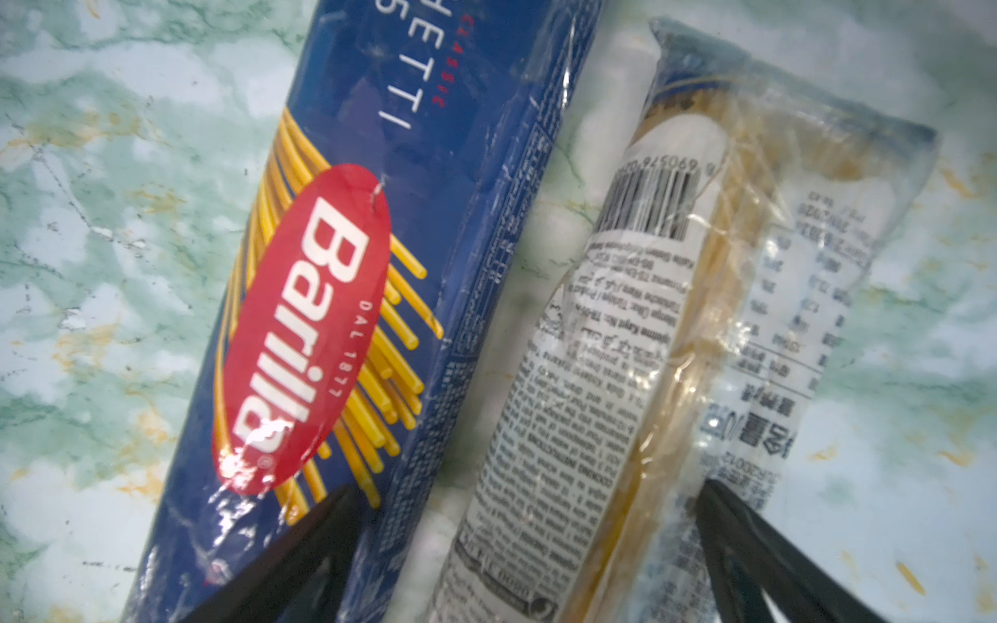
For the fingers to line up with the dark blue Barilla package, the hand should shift 44 millimeters to the left.
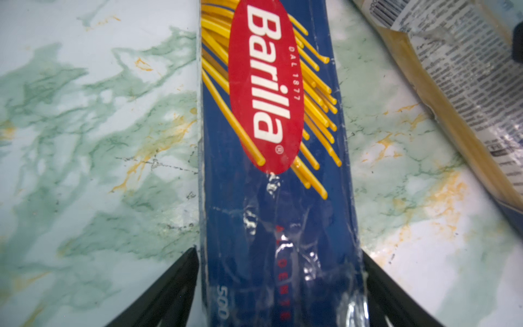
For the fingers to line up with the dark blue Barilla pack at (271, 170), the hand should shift 1 millimeter to the right.
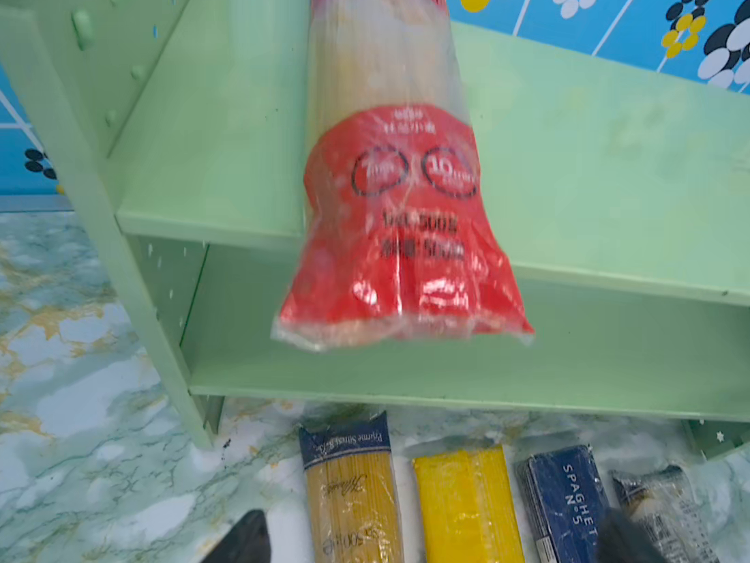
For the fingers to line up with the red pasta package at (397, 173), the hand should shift 9 millimeters to the left.
